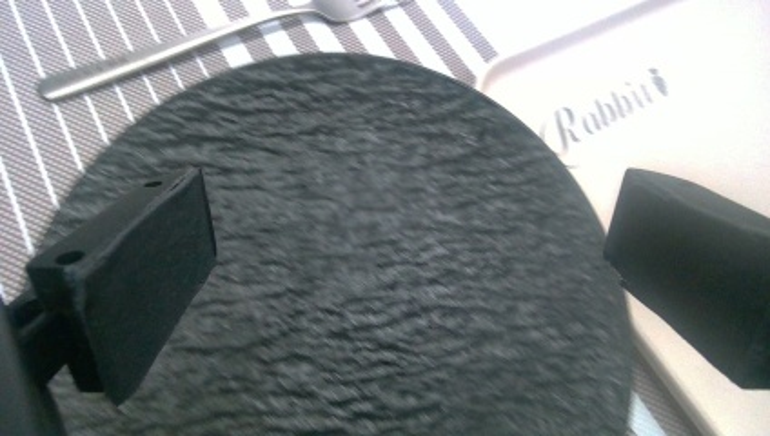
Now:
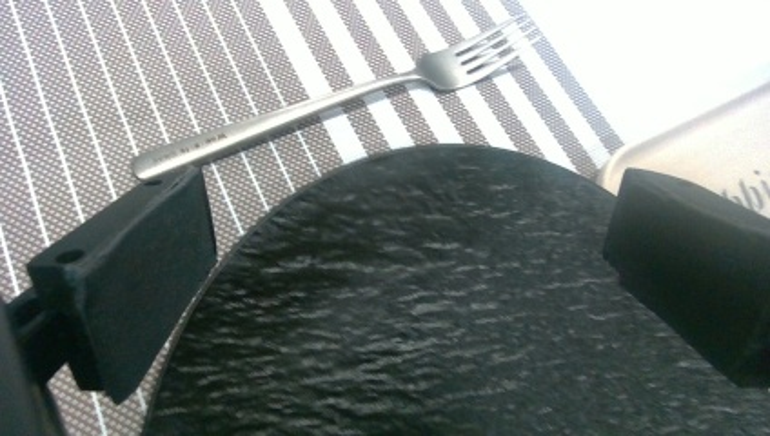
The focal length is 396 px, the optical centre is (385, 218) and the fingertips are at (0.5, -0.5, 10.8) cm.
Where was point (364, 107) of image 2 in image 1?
[261, 37]
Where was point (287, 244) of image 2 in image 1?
[172, 134]
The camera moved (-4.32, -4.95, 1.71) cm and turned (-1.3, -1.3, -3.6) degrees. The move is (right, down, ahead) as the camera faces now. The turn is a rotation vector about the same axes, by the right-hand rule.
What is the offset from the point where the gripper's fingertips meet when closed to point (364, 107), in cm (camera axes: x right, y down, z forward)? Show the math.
In image 1: (261, 37)
Lens distortion: small
Corrected for the turn = (261, 37) rotated by (1.3, 1.3, 3.6) degrees = (281, 20)
Shift in y = 20 − 107 = -87 px
Pixels from centre = 20 − 218 = -198 px
Depth = (focal length × move down − pixels from centre × move ahead) / shift = (396 × (-4.95) − (-198) × 1.71) / (-87) = (-1960.2 − (-338.58)) / (-87) = -1621.62 / (-87) = 18.6 cm
Right of the camera = (x − centre x) × depth / focal length = (364 − 385) × 18.6 / 396 = -1.0 cm
Down from the camera = (y − centre y) × depth / focal length = (107 − 218) × 18.6 / 396 = -5.2 cm
From the fingertips = (right, down, depth) − fingertips = (-1.0, -5.2, 18.6) − (0.5, -0.5, 10.8) = (-1.5, -4.7, 7.8) cm
If I closed now, would that point be between the fingertips? no
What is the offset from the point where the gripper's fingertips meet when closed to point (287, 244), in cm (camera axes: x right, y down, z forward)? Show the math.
In image 1: (172, 134)
Lens distortion: small
Corrected for the turn = (172, 134) rotated by (1.3, 1.3, 3.6) degrees = (188, 113)
Shift in y = 113 − 244 = -131 px
Pixels from centre = 113 − 218 = -105 px
Depth = (focal length × move down − pixels from centre × move ahead) / shift = (396 × (-4.95) − (-105) × 1.71) / (-131) = (-1960.2 − (-179.55)) / (-131) = -1780.65 / (-131) = 13.6 cm
Right of the camera = (x − centre x) × depth / focal length = (287 − 385) × 13.6 / 396 = -3.4 cm
Down from the camera = (y − centre y) × depth / focal length = (244 − 218) × 13.6 / 396 = 0.9 cm
From the fingertips = (right, down, depth) − fingertips = (-3.4, 0.9, 13.6) − (0.5, -0.5, 10.8) = (-3.9, 1.4, 2.8) cm
If I closed now, would that point be between the fingertips? no
